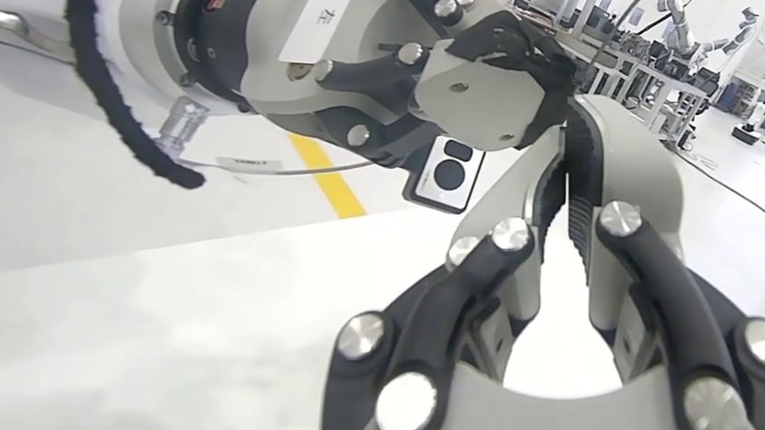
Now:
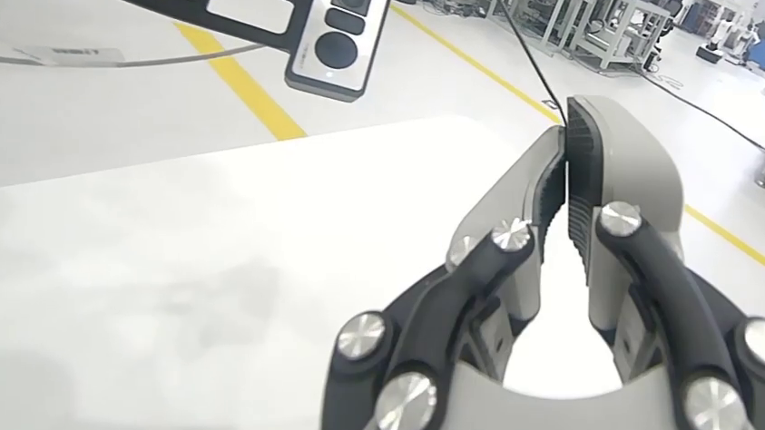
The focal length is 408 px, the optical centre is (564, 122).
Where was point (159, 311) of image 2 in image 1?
[246, 385]
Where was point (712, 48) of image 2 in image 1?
[749, 129]
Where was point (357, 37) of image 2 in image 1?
[465, 163]
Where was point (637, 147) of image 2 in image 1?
moved
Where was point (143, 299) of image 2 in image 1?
[234, 371]
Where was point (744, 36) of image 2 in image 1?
out of view
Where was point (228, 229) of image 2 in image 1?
[305, 304]
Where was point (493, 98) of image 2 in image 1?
hidden
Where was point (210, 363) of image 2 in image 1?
out of view
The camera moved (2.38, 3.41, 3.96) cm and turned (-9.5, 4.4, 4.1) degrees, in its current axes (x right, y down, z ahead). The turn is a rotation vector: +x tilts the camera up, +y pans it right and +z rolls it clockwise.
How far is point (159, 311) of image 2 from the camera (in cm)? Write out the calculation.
Same point in image 1: (246, 385)
Lens distortion: small
Corrected for the turn = (246, 385) rotated by (9.5, -4.4, -4.1) degrees = (243, 332)
Parallax in x = 243 - 159 = 84 px
Pixels from centre = 243 - 564 = -321 px
Depth = (focal length · move right - pixels from centre · move ahead) / parallax = (408 · 2.38 - (-321) · 3.96) / 84 = (971.04 - (-1271.16)) / 84 = 2242.2 / 84 = 26.7 cm
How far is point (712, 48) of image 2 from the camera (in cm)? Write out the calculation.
Same point in image 1: (749, 129)
Lens distortion: small
Corrected for the turn = (749, 129) rotated by (9.5, -4.4, -4.1) degrees = (712, 50)
Parallax in y = 50 - 48 = 2 px, too small to triangulate
Estimated depth ≈ 643.2 cm
